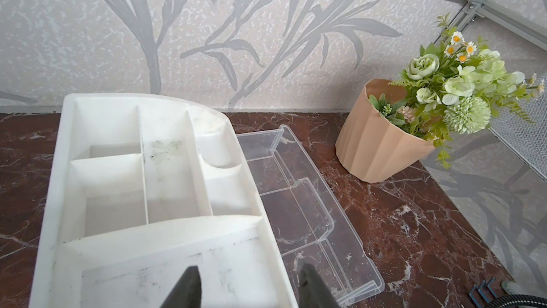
**How deep is the white plastic organiser located at column 155, row 206 relative to the fingertips, in the gripper's pointing direction? No need to be exact.**
13cm

**How far apart sideways are the gripper tips and the white plastic organiser located at column 155, row 206, and in what direction? No need to be exact.**
left: 9cm

